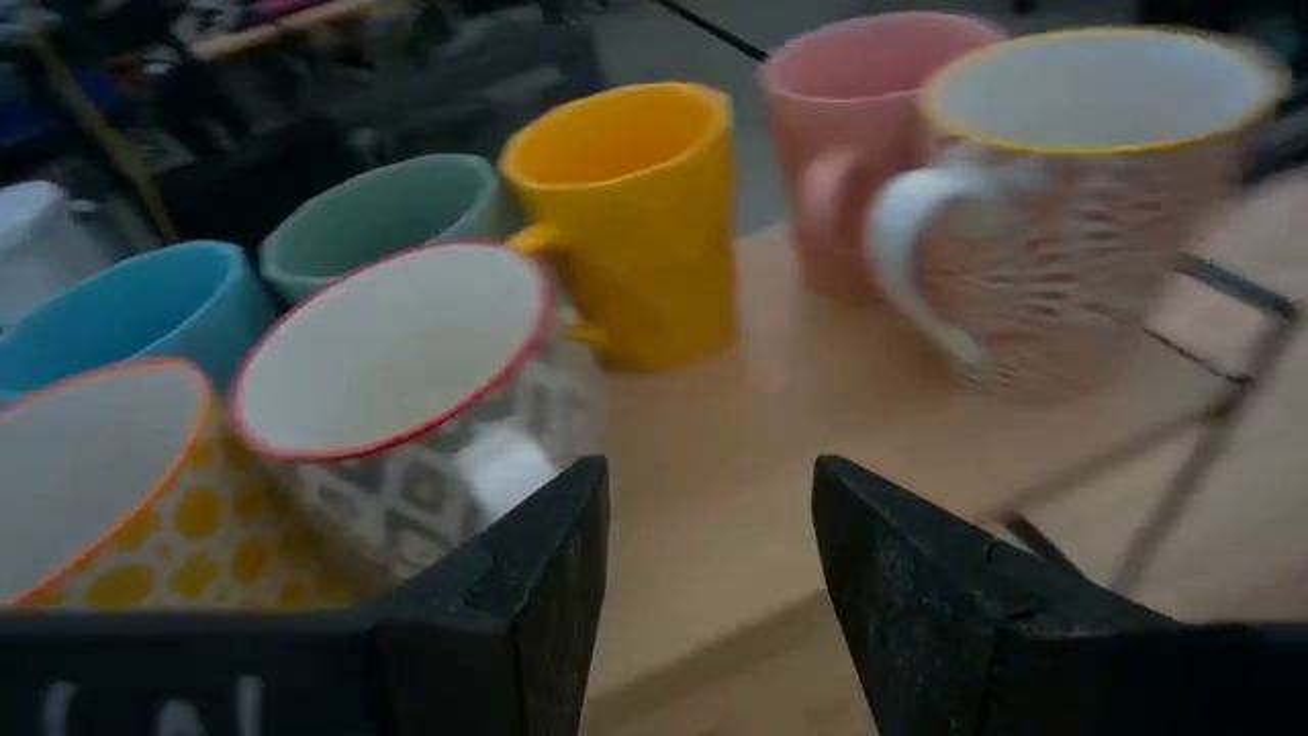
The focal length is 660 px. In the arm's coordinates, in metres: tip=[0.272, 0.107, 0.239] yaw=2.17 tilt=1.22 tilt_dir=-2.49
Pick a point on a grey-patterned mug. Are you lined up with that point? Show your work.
Grey-patterned mug: at (399, 389)
Spot straight below the gripper: (751, 735)
Gap right in the picture ≈ -0.092 m
Gap up in the picture ≈ 0.073 m
Picture right, in the arm's axes = (cos(yaw), sin(yaw)) = (cos(2.17), sin(2.17)) = (-0.564, 0.826)
Picture up, in the arm's axes = (-sin(yaw), cos(yaw)) = (-0.826, -0.564)
Move = gap right * picture right + gap up * picture up = -0.092 * (-0.564, 0.826) + 0.073 * (-0.826, -0.564) = (-0.008, -0.117) m
New position = tip + move = (0.272, 0.107) + (-0.008, -0.117) = (0.264, -0.010) m
Distance to move = sqrt((-0.008)^2 + (-0.117)^2) = 0.117 m
Lined up (within 0.02 m)? 0.117 >= 0.02, so no
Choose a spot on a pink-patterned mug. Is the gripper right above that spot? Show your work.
Pink-patterned mug: at (1073, 195)
Spot straight below the gripper: (751, 735)
Gap right in the picture ≈ 0.099 m
Gap up in the picture ≈ 0.092 m
Picture right, in the arm's axes = (cos(yaw), sin(yaw)) = (cos(2.17), sin(2.17)) = (-0.564, 0.826)
Picture up, in the arm's axes = (-sin(yaw), cos(yaw)) = (-0.826, -0.564)
Move = gap right * picture right + gap up * picture up = 0.099 * (-0.564, 0.826) + 0.092 * (-0.826, -0.564) = (-0.132, 0.030) m
New position = tip + move = (0.272, 0.107) + (-0.132, 0.030) = (0.140, 0.137) m
Distance to move = sqrt((-0.132)^2 + 0.030^2) = 0.135 m
Lined up (within 0.02 m)? 0.135 >= 0.02, so no
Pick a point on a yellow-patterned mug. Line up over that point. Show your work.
Yellow-patterned mug: at (103, 491)
Spot straight below the gripper: (751, 735)
Gap right in the picture ≈ -0.176 m
Gap up in the picture ≈ 0.047 m
Picture right, in the arm's axes = (cos(yaw), sin(yaw)) = (cos(2.17), sin(2.17)) = (-0.564, 0.826)
Picture up, in the arm's axes = (-sin(yaw), cos(yaw)) = (-0.826, -0.564)
Move = gap right * picture right + gap up * picture up = -0.176 * (-0.564, 0.826) + 0.047 * (-0.826, -0.564) = (0.060, -0.172) m
New position = tip + move = (0.272, 0.107) + (0.060, -0.172) = (0.332, -0.065) m
Distance to move = sqrt(0.060^2 + (-0.172)^2) = 0.182 m
Already lined up (within 0.02 m)? 0.182 >= 0.02, so no
